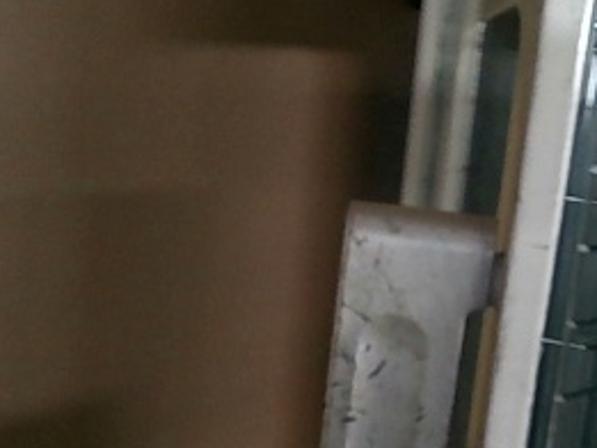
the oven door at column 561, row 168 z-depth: 13.4cm.
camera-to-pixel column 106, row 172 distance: 25.3cm.
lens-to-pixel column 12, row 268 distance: 23.9cm.
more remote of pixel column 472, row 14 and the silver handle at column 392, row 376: Pixel column 472, row 14.
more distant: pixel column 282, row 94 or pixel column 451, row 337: Pixel column 282, row 94.
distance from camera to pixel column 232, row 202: 28.5cm.
